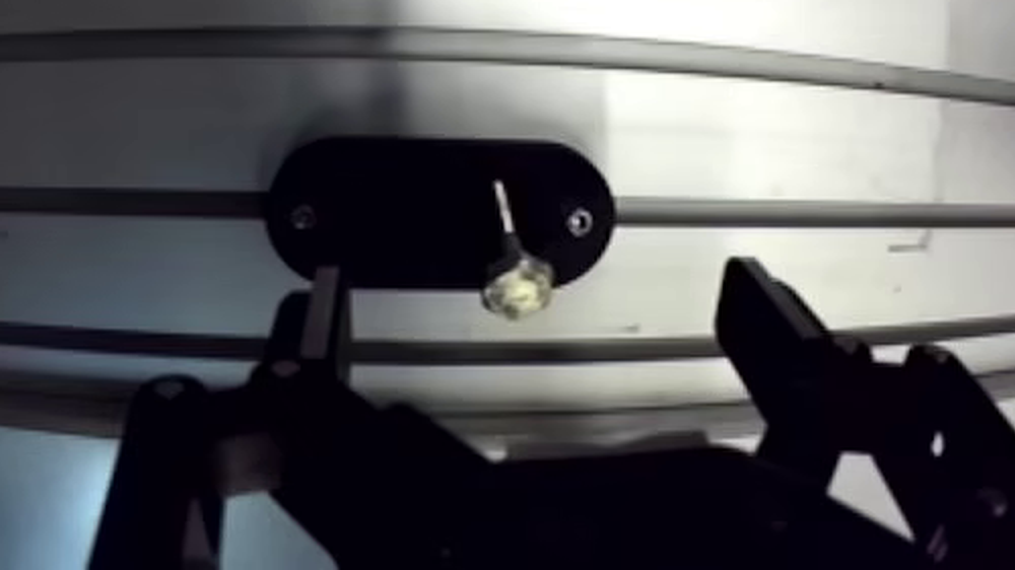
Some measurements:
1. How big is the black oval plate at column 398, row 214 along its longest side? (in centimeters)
10.3
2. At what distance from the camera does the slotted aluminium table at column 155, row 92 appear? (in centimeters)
22.4
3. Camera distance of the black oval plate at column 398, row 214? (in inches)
8.9
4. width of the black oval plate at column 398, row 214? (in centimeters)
4.3
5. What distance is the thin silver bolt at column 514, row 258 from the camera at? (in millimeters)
194
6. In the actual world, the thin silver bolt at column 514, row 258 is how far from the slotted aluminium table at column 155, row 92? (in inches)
4.6
